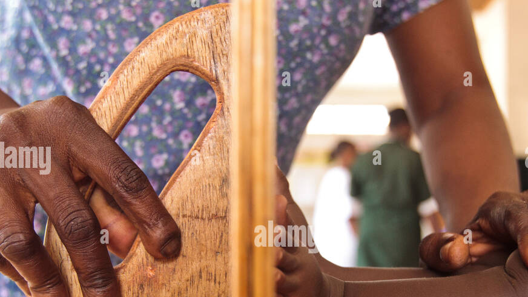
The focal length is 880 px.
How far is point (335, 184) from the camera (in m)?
5.778
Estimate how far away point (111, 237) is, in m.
1.053
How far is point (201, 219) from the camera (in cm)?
105.3
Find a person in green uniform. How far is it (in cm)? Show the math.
Position in the image: (389, 198)
Endpoints: (386, 266), (397, 108)
Span in the image = √((397 - 386)² + (266 - 108)²) = 158 px
True span ≈ 82.0 cm
Distance = focal length × true span / span in the image = 880 × 82.0 / 158 = 456.7 cm
